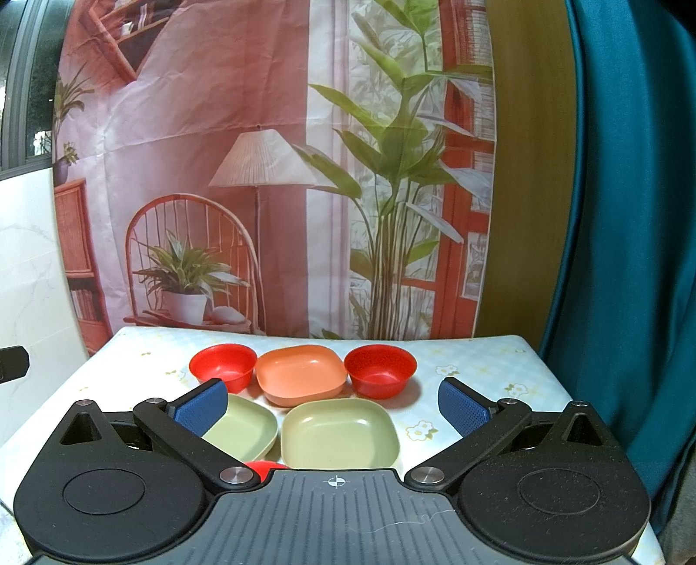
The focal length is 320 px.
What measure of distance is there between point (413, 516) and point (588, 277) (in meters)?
0.643

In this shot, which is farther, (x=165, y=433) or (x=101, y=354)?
(x=101, y=354)

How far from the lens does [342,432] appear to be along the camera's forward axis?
1.432 feet

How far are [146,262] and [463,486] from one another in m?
0.916

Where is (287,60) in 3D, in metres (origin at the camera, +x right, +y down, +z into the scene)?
(-0.100, -0.522, 0.547)

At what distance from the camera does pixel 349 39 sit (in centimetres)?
51.5

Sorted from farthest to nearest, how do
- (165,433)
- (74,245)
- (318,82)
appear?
(74,245)
(318,82)
(165,433)

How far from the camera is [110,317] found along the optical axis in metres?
0.867

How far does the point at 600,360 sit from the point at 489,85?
1.895ft

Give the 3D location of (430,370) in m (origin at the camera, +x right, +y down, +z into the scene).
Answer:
(0.181, 0.125, 0.585)

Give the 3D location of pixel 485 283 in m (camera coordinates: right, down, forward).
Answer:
(0.345, -0.046, 0.687)

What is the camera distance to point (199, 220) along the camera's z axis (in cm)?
71.3

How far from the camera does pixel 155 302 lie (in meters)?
0.822

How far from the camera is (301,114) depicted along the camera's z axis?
59.6cm

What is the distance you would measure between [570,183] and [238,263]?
0.853 metres

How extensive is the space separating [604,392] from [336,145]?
682mm

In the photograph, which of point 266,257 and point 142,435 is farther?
point 266,257

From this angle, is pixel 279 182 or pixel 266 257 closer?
pixel 279 182

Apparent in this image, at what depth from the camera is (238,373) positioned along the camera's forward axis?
55.6 cm

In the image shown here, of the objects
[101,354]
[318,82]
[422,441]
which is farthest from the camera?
[101,354]

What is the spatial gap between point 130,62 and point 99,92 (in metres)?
0.134

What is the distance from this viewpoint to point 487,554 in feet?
0.113

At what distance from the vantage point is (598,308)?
42.4cm
